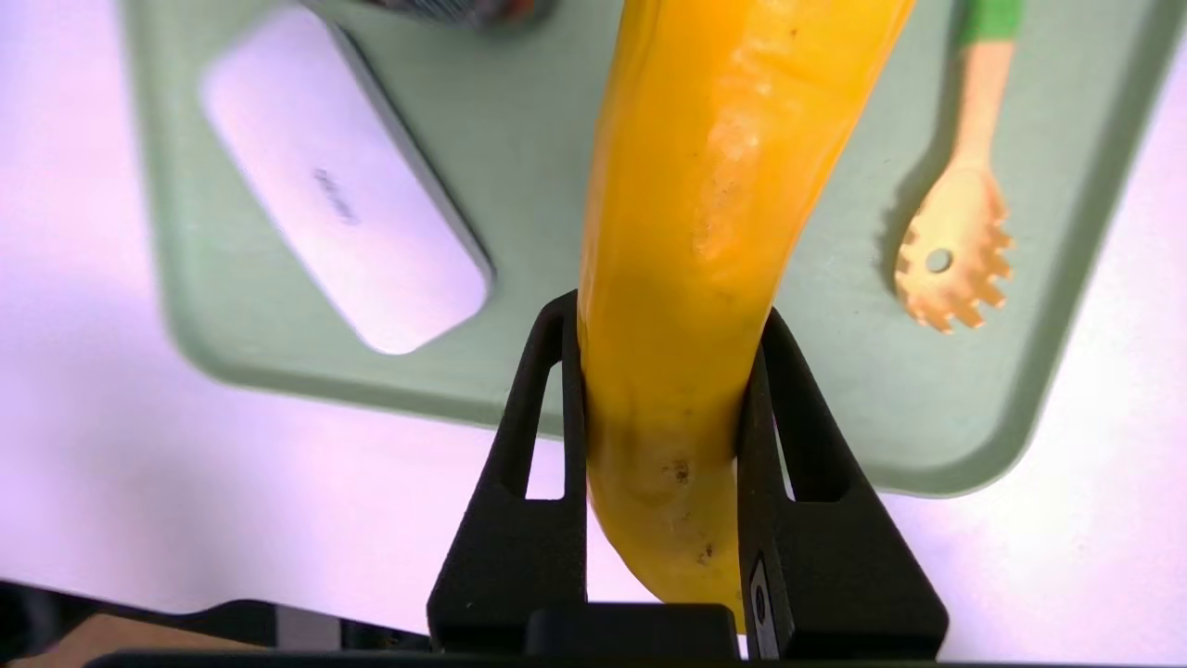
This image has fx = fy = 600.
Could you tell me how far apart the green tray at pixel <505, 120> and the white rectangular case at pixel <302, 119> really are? Approximately 0.076 metres
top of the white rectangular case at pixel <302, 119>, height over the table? Approximately 0.033 metres
